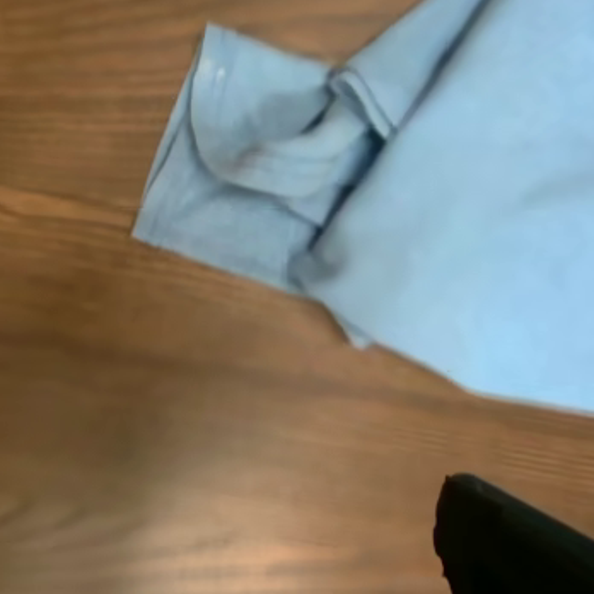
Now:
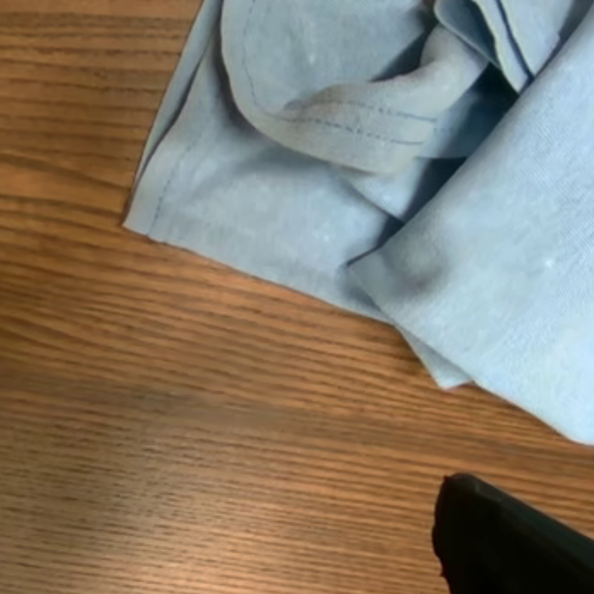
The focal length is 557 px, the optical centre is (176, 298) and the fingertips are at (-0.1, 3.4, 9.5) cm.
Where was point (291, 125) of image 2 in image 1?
[233, 168]
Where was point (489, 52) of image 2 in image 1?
[365, 114]
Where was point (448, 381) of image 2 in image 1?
[360, 342]
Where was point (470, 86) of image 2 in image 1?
[357, 136]
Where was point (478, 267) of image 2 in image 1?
[372, 258]
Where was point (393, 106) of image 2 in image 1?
[294, 153]
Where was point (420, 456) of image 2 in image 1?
[355, 404]
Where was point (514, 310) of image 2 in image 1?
[401, 287]
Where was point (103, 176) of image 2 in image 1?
[118, 204]
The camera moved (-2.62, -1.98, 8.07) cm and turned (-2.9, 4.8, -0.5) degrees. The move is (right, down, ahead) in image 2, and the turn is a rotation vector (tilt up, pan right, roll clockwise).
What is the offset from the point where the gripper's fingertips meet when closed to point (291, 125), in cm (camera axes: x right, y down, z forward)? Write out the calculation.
In image 1: (233, 168)
Lens distortion: small
With the camera's turn undone = (233, 168) rotated by (2.9, -4.8, 0.5) degrees = (188, 139)
Disparity in x = 188 − 291 = -103 px
Pixels from centre = 188 − 176 = 12 px
Depth = (focal length × move right − pixels from centre × move ahead) ÷ disparity = (557 × (-2.62) − 12 × 8.07) ÷ (-103) = (-1459.34 − 96.84) ÷ (-103) = -1556.18 ÷ (-103) = 15.1 cm
Right of the camera = (x − centre x) × depth ÷ focal length = (291 − 176) × 15.1 ÷ 557 = 3.1 cm
Down from the camera = (y − centre y) × depth ÷ focal length = (125 − 298) × 15.1 ÷ 557 = -4.7 cm
Offset = (right, down, depth) − fingertips = (3.1, -4.7, 15.1) − (-0.1, 3.4, 9.5) = (3.2, -8.1, 5.6) cm
Between the fingers? no
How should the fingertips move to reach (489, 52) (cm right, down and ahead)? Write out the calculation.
In image 1: (365, 114)
Lens distortion: small
With the camera's turn undone = (365, 114) rotated by (2.9, -4.8, 0.5) degrees = (319, 89)
Disparity in x = 319 − 489 = -170 px
Pixels from centre = 319 − 176 = 143 px
Depth = (focal length × move right − pixels from centre × move ahead) ÷ disparity = (557 × (-2.62) − 143 × 8.07) ÷ (-170) = (-1459.34 − 1154.01) ÷ (-170) = -2613.35 ÷ (-170) = 15.4 cm
Right of the camera ≈ 8.8 cm
Down from the camera ≈ -6.9 cm
Offset = (right, down, depth) − fingertips = (8.8, -6.9, 15.4) − (-0.1, 3.4, 9.5) = (8.9, -10.3, 5.9) cm
Between the fingers? no
